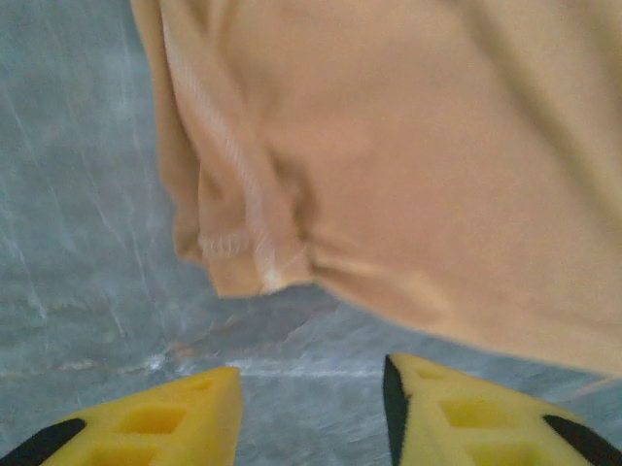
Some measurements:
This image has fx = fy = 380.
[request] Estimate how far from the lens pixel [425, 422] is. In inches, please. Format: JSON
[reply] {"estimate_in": 2.4}
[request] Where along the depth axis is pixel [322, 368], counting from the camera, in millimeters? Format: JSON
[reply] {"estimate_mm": 169}
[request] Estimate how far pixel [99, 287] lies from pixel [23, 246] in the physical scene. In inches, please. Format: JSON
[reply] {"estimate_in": 1.3}
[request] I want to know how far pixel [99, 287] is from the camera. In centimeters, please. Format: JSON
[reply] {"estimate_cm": 15.5}
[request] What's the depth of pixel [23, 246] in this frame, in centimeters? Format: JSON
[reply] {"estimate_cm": 15.0}
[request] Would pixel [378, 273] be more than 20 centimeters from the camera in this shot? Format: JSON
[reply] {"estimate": false}
